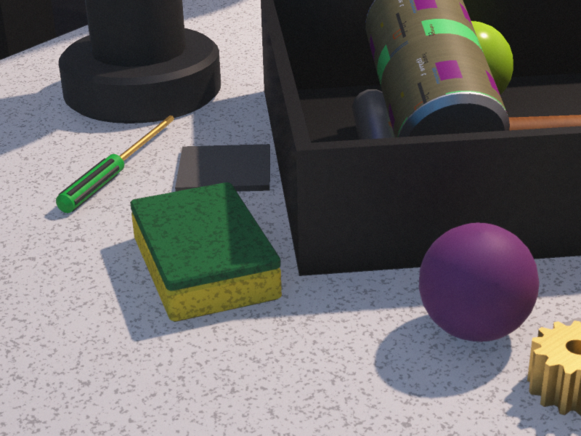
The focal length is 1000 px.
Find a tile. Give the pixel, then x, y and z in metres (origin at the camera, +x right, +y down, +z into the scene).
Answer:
(225, 167), at (-0.042, -0.033, 0.647)

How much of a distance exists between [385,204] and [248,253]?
7.6 centimetres

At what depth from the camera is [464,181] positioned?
1.715 feet

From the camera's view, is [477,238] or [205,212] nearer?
[477,238]

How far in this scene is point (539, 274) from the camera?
53.8cm

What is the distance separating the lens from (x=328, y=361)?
0.477 metres

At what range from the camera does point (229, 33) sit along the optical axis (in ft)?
2.897

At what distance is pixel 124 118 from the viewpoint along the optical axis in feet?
2.344

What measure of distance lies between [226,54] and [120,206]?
26.2 cm

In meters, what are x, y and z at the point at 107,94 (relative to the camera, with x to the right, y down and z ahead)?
(-0.129, -0.087, 0.707)

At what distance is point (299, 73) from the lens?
29.68 inches

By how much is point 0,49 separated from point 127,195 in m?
1.668

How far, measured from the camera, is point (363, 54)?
0.751m

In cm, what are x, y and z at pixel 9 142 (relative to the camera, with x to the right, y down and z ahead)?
(-19.5, -5.2, 69.7)

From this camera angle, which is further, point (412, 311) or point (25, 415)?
point (412, 311)

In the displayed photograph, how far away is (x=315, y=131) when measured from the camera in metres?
0.694

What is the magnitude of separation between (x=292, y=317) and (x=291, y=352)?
28mm

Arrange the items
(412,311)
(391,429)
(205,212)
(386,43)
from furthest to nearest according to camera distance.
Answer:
(386,43) → (205,212) → (412,311) → (391,429)

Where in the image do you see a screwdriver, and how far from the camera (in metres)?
(101, 174), 0.628 metres
